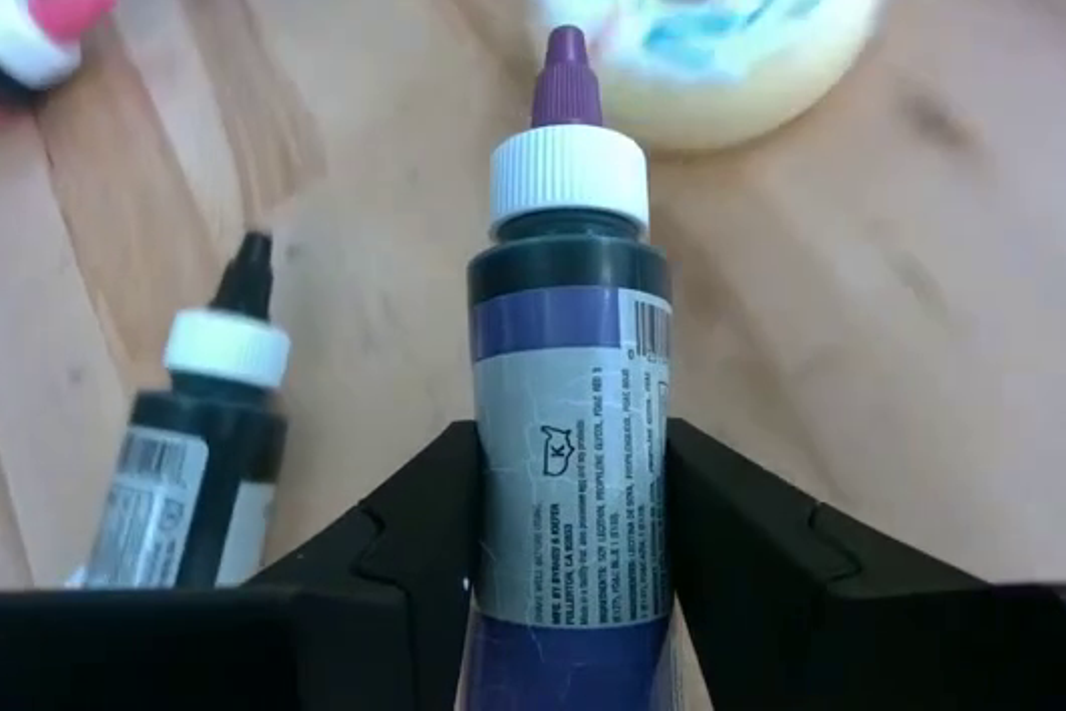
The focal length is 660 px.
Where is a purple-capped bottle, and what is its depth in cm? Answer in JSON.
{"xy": [569, 280], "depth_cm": 9.2}
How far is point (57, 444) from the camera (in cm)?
18.7
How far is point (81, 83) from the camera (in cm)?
21.9
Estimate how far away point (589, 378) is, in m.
0.09
